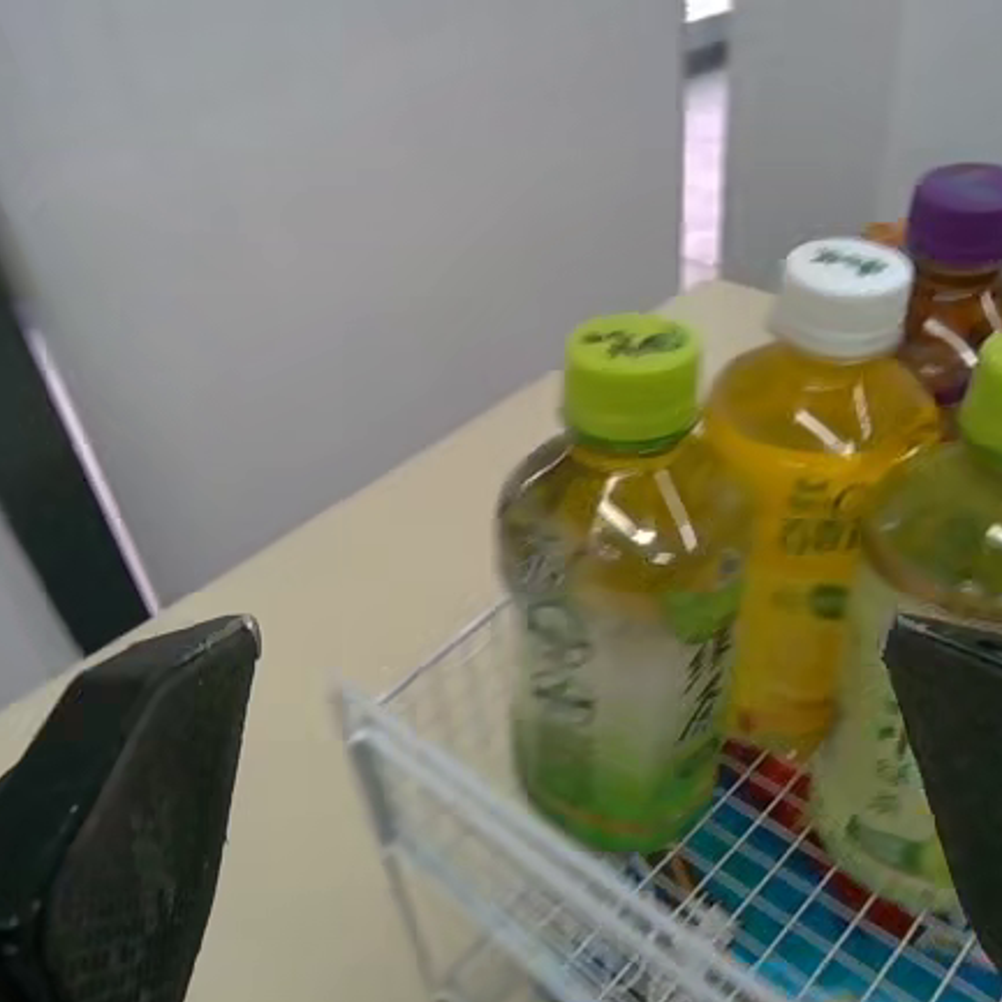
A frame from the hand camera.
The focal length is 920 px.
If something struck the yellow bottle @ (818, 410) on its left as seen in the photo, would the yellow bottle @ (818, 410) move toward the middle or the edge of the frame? the edge
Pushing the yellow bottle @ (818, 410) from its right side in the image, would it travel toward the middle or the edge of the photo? the middle
